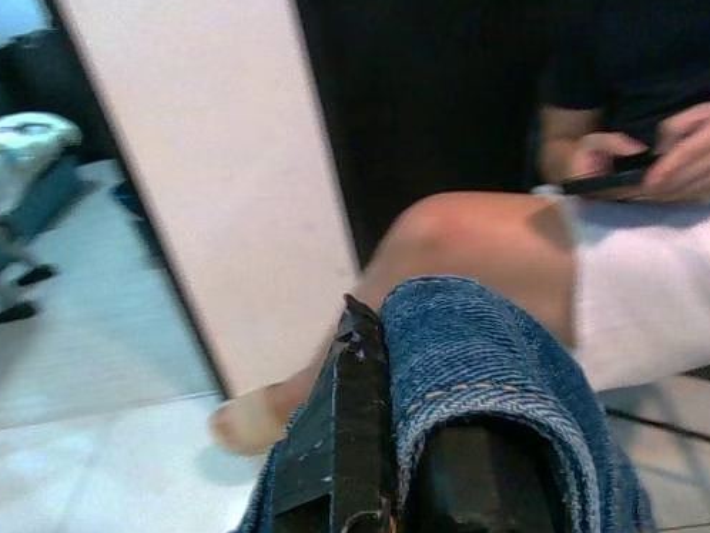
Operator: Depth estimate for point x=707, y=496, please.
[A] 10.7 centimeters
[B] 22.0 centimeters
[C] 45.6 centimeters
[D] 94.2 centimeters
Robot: [D] 94.2 centimeters
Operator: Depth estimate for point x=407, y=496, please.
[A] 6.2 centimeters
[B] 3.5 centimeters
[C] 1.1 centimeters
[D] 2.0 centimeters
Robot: [A] 6.2 centimeters
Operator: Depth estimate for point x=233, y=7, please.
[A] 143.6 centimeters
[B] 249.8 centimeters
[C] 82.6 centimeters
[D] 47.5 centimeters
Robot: [C] 82.6 centimeters
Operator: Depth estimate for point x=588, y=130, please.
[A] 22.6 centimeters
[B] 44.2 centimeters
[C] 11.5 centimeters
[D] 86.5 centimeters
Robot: [D] 86.5 centimeters
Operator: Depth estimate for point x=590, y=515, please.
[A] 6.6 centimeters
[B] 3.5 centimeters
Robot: [A] 6.6 centimeters
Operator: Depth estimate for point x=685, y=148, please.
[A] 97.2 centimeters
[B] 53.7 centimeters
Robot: [B] 53.7 centimeters
